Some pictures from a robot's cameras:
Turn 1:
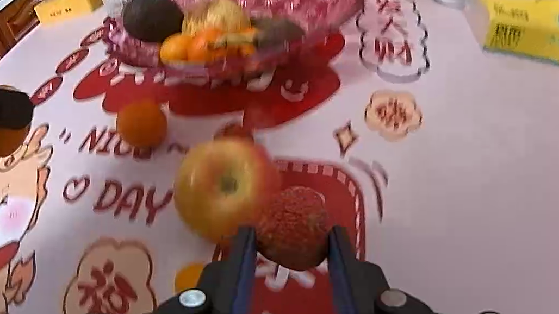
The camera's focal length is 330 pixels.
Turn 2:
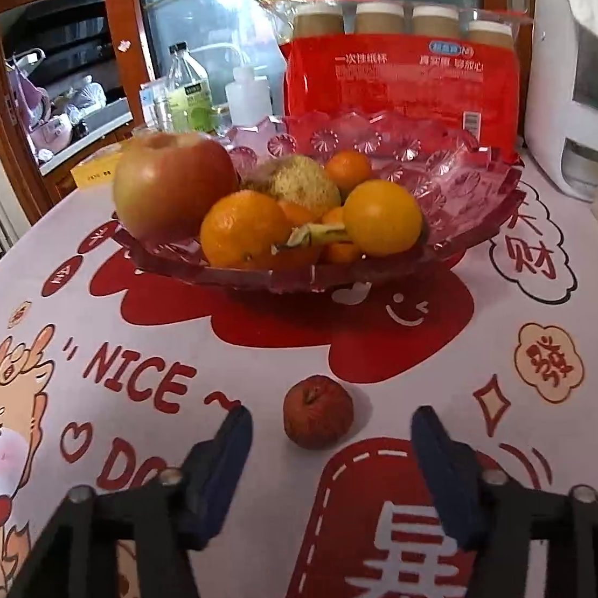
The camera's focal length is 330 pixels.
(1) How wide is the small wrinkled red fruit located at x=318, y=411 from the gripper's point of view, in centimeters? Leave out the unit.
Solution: 3.0
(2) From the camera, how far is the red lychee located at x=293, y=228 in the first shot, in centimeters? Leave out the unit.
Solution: 10.8
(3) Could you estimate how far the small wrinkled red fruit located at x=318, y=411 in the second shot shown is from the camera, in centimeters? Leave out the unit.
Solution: 12.9
